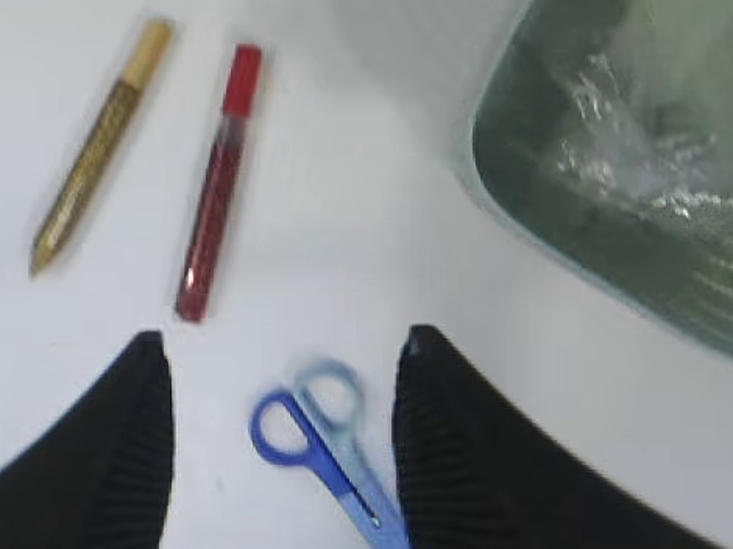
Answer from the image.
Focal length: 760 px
- remaining gripper advance to the crumpled plastic sheet @ (633,142): 0.179 metres
- fingertip-to-green basket @ (504,164) distance: 0.243 metres
- the crumpled plastic sheet @ (633,142) horizontal side vs hand: right
